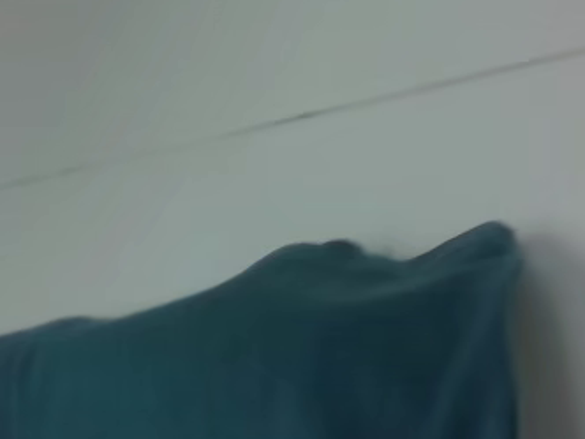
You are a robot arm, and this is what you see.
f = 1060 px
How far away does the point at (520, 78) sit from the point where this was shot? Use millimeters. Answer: 379
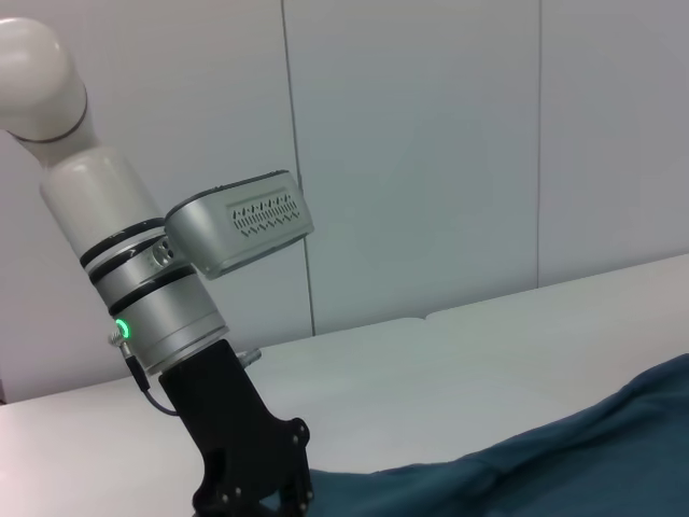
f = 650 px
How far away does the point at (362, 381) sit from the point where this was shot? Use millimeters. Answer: 764
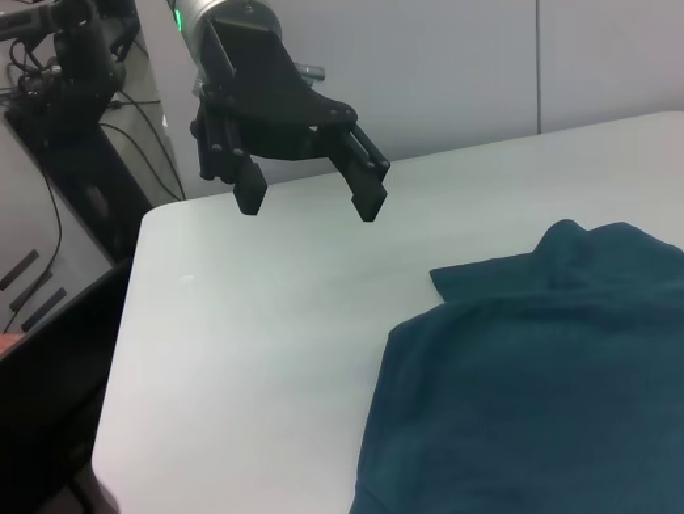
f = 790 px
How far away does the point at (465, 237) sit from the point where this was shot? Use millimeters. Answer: 687
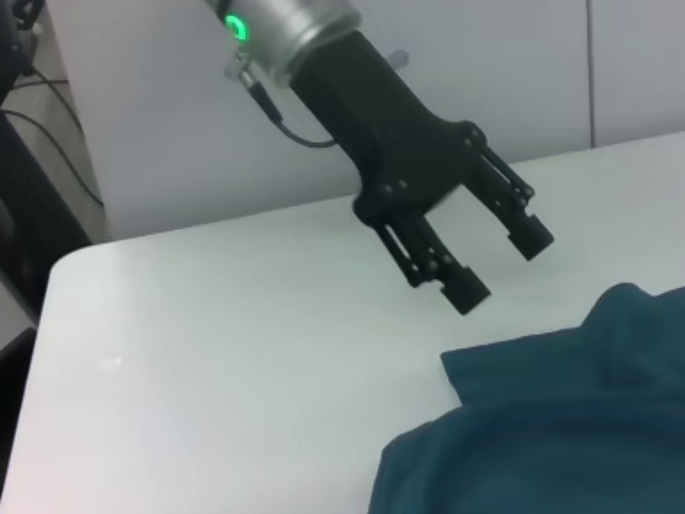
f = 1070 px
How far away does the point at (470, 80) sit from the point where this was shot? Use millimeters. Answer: 815
